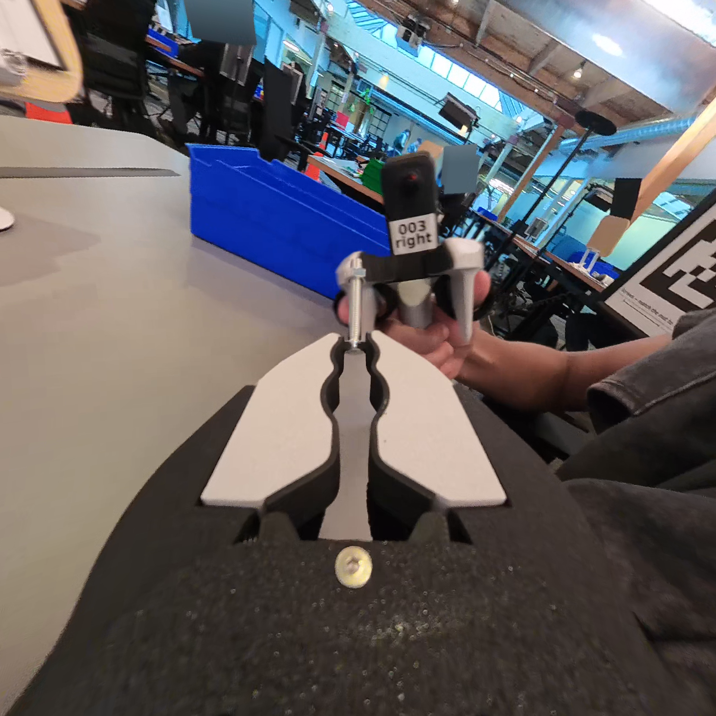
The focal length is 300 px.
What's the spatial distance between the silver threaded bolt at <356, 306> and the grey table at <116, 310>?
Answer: about 23.2 centimeters
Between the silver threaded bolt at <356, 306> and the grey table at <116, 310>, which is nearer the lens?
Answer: the silver threaded bolt
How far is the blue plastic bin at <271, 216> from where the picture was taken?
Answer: about 37.4 centimeters
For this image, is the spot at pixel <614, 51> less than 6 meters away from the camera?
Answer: yes
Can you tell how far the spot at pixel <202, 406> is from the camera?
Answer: about 21.9 centimeters
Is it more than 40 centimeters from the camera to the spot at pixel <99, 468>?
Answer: no
